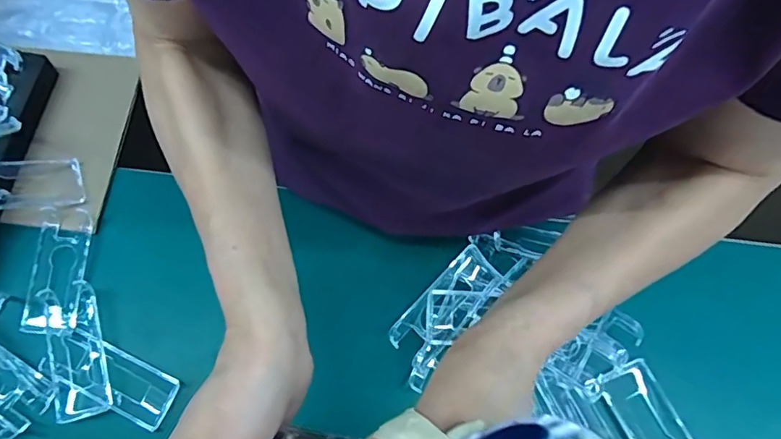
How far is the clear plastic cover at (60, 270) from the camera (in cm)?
43.1
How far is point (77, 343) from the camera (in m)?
0.404
